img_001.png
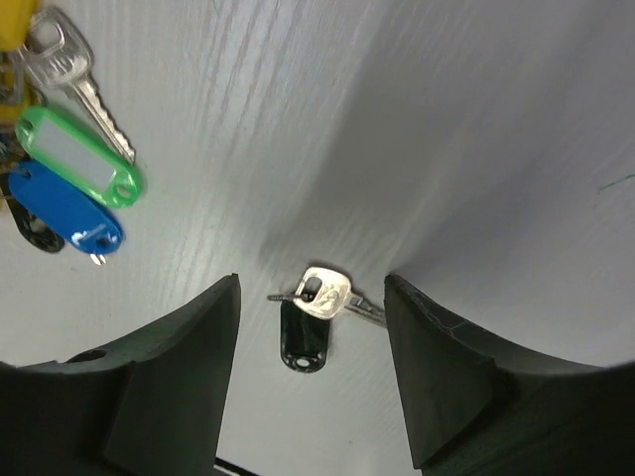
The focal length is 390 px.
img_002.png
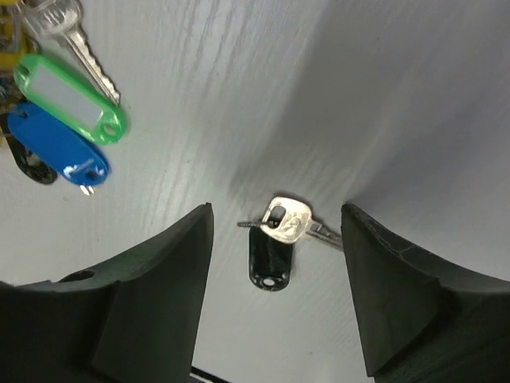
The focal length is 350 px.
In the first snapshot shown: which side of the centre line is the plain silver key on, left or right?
left
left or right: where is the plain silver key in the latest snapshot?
left
